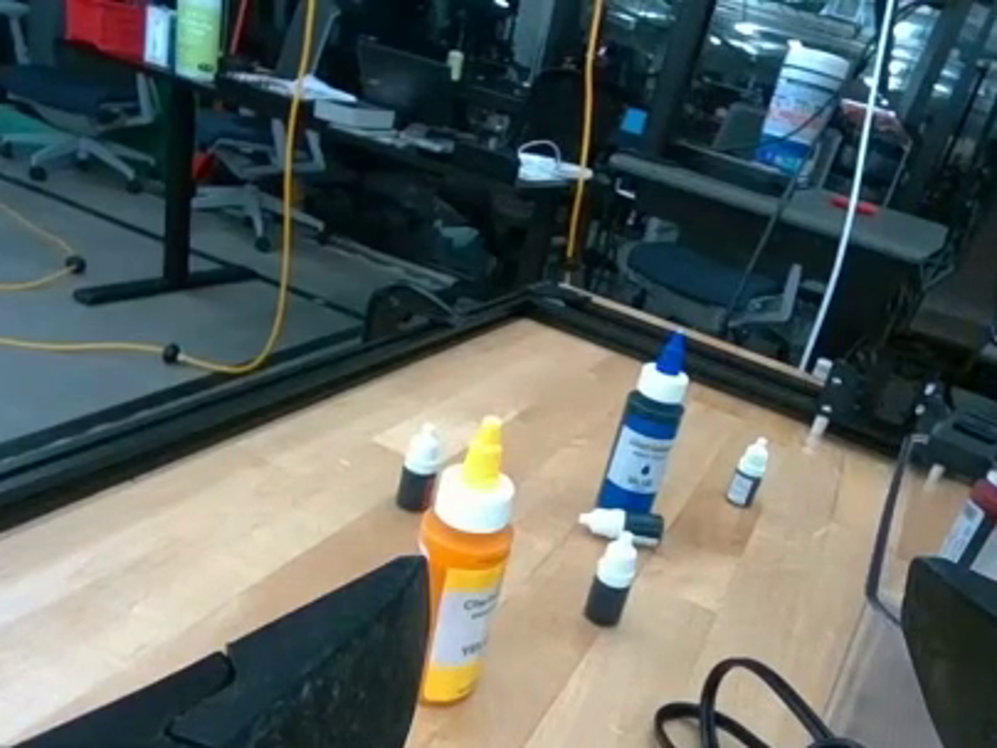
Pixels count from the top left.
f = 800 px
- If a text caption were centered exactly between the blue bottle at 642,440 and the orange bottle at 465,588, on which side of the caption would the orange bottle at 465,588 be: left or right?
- left
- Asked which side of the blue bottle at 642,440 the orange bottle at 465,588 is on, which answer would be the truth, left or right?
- left
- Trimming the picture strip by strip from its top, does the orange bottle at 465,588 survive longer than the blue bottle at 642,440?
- yes
